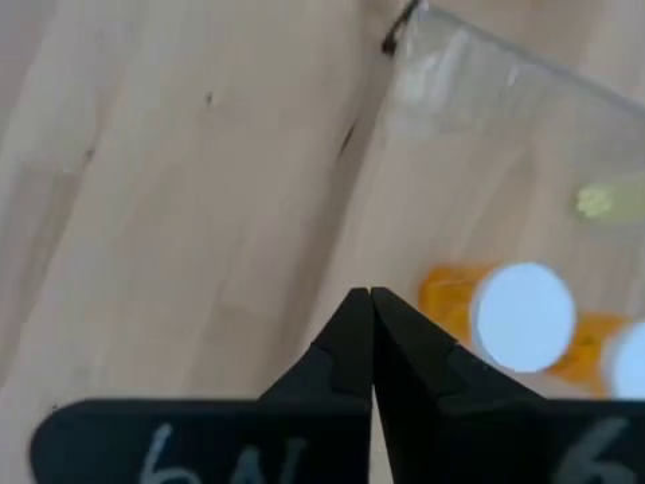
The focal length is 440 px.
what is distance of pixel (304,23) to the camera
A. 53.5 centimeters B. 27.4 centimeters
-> B
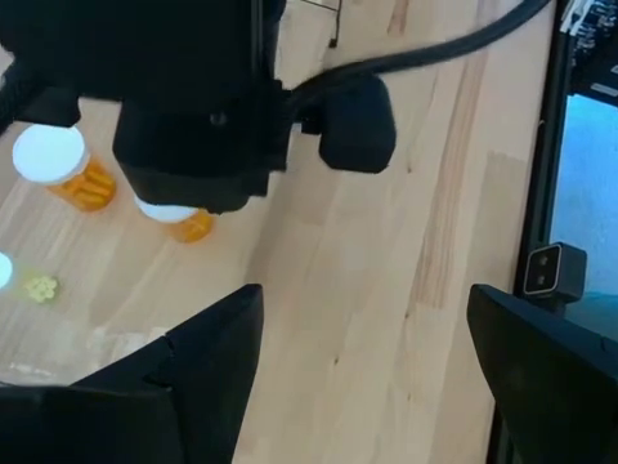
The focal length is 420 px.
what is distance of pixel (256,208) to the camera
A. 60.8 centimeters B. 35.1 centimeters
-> B
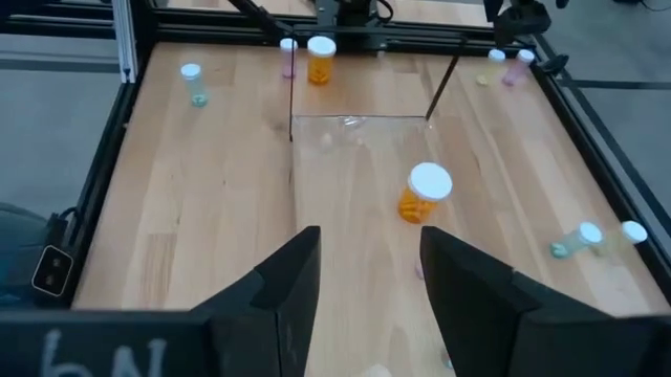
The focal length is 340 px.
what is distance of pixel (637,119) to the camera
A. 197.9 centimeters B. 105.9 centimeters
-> A
